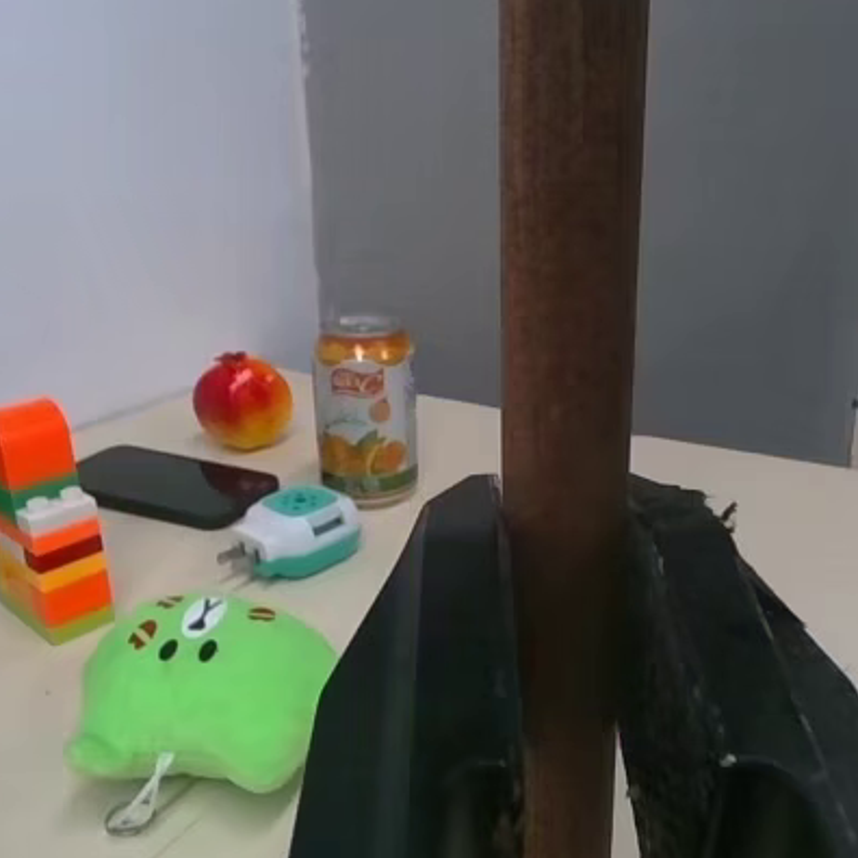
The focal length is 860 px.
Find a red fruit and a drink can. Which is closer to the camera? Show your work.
Red fruit: at (241, 401), depth ~ 62.8 cm
Drink can: at (360, 406), depth ~ 52.9 cm
Compare the depths: 52.9 < 62.8
Closer: drink can
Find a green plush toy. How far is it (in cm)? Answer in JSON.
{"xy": [198, 683], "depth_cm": 31.5}
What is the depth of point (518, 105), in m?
0.074
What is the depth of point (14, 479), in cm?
39.5
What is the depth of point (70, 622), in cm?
41.1
